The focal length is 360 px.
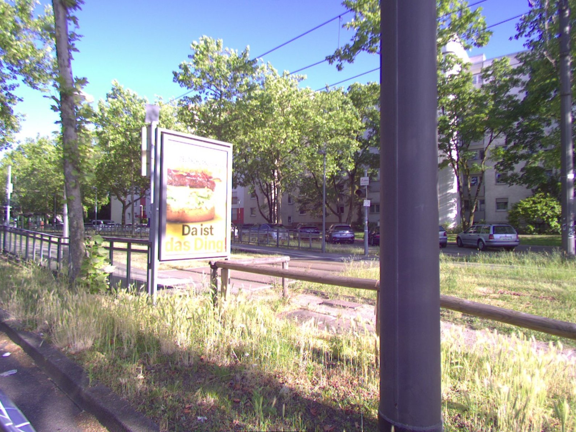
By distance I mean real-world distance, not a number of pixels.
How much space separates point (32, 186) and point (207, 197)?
60.7 m

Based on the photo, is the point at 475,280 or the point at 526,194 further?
the point at 526,194

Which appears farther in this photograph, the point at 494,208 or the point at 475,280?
the point at 494,208

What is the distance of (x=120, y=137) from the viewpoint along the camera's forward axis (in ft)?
93.5

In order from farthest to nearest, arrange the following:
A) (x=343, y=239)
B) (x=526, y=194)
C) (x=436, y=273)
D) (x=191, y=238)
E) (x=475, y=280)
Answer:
1. (x=526, y=194)
2. (x=343, y=239)
3. (x=436, y=273)
4. (x=475, y=280)
5. (x=191, y=238)

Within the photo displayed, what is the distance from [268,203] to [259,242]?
25250 millimetres

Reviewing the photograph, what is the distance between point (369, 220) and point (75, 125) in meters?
43.7

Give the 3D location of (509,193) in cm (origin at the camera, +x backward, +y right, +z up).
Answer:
(-3808, 2307, 228)

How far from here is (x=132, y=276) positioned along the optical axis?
883cm

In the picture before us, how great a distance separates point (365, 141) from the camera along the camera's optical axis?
130 feet

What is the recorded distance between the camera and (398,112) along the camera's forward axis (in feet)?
6.69

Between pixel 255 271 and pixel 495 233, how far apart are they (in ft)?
49.3

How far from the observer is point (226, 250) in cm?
619

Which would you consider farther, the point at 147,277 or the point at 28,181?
the point at 28,181

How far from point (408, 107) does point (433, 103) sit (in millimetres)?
143

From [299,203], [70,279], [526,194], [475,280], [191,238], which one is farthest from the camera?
[299,203]

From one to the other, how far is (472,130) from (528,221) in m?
11.4

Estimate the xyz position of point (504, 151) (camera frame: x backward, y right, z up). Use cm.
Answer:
(-3138, 1859, 538)

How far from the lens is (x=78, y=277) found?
27.3ft

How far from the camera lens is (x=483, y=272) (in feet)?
32.7

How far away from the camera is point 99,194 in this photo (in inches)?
2133

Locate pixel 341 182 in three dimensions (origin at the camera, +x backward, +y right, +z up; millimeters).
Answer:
(-49259, 7298, 4430)

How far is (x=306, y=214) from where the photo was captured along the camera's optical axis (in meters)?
52.4
